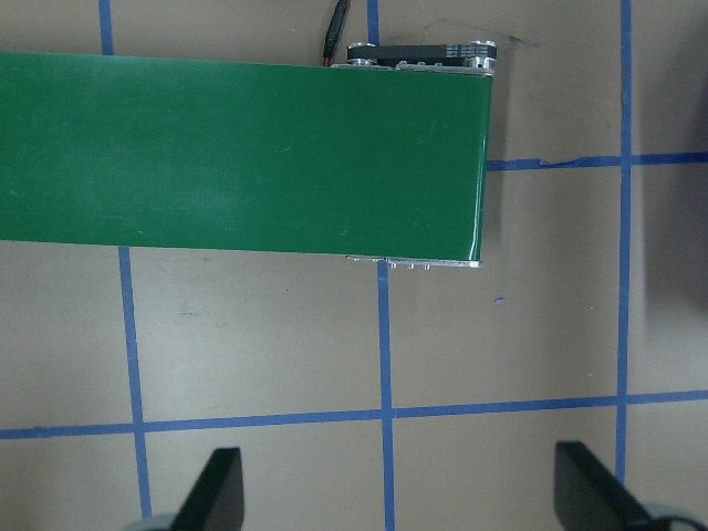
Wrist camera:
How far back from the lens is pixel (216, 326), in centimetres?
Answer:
50.0 centimetres from the camera.
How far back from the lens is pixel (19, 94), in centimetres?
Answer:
40.3 centimetres from the camera.
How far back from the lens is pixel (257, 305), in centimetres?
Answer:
50.0 centimetres from the camera.
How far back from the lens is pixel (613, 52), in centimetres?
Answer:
48.8 centimetres from the camera.
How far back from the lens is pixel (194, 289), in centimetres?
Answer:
49.5 centimetres from the camera.
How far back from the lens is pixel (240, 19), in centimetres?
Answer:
47.1 centimetres from the camera.
